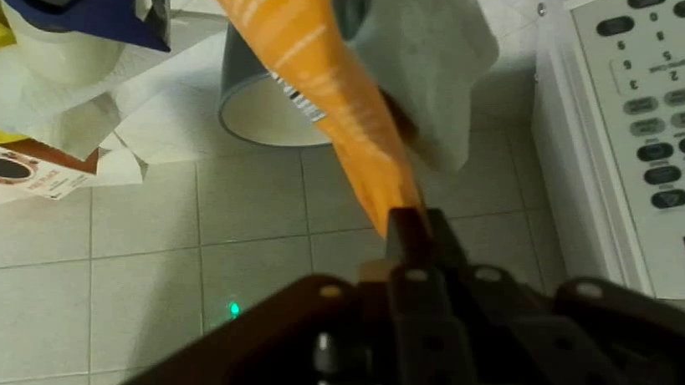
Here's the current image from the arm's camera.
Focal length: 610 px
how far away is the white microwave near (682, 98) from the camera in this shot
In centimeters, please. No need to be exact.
30

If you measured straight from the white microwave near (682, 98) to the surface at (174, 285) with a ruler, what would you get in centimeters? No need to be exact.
48

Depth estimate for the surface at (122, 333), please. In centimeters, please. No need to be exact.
61

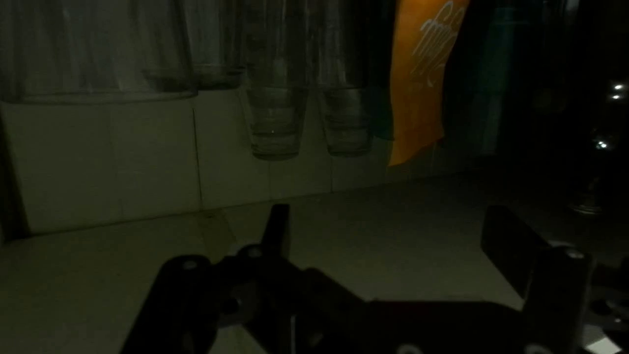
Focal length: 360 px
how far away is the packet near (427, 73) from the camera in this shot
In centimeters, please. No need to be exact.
30

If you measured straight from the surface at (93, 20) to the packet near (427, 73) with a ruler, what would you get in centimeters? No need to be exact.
23

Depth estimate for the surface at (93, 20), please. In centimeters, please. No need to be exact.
17

